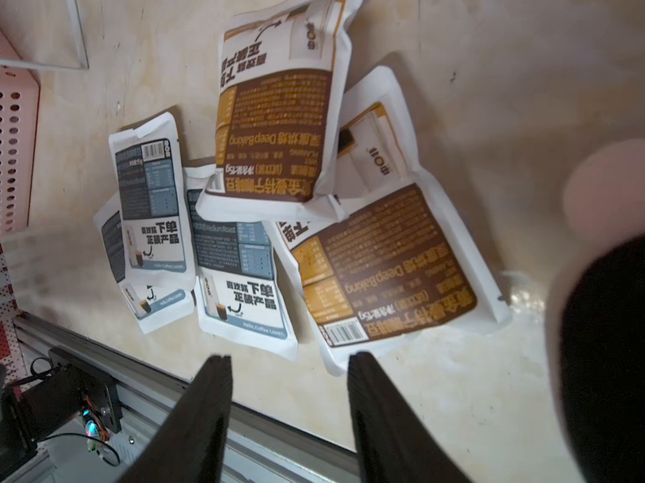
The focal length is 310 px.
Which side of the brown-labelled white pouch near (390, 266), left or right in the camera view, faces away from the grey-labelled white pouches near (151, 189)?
right
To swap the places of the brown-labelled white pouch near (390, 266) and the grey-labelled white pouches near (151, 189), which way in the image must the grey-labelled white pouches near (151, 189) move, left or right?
right
